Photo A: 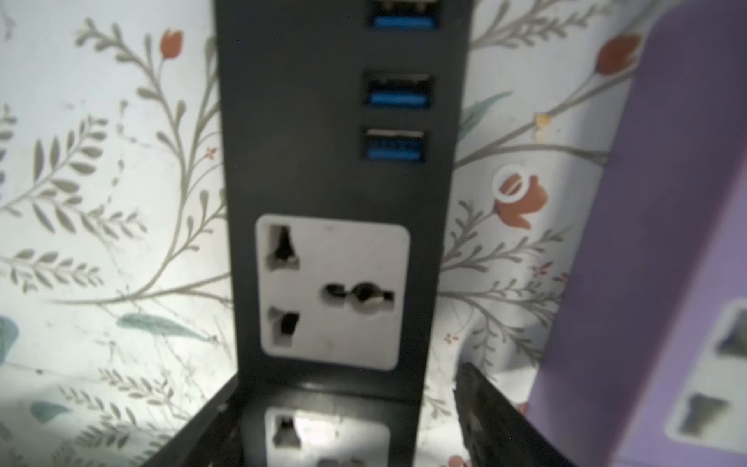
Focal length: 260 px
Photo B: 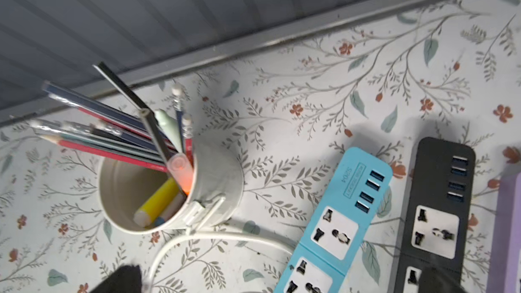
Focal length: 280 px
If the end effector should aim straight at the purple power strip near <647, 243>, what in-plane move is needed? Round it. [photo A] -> right: 7 cm, then up: 6 cm
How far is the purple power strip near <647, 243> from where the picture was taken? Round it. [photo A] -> 6 cm
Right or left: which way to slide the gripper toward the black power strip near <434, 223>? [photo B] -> right
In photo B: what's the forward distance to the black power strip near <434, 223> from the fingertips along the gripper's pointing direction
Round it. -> 12 cm
